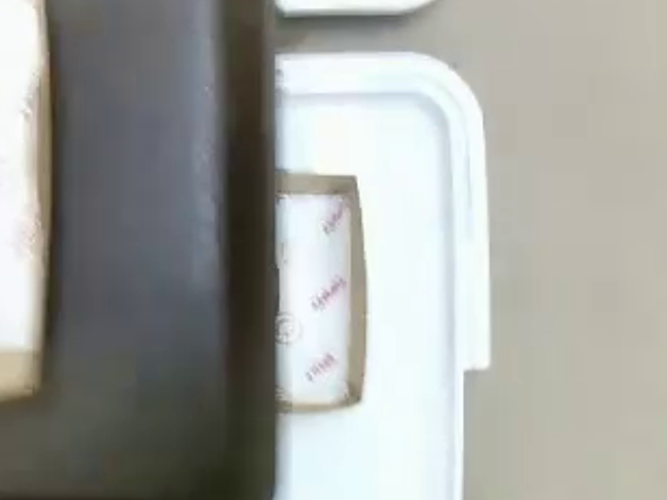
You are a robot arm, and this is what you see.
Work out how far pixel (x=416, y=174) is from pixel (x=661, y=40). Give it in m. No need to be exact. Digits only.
0.20

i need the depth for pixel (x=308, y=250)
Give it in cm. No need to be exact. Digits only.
44

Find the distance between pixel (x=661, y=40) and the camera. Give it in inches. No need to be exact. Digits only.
19

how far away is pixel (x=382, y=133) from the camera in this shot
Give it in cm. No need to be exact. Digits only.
45

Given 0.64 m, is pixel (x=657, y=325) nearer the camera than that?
Yep.

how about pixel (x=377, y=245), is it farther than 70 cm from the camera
Nope.

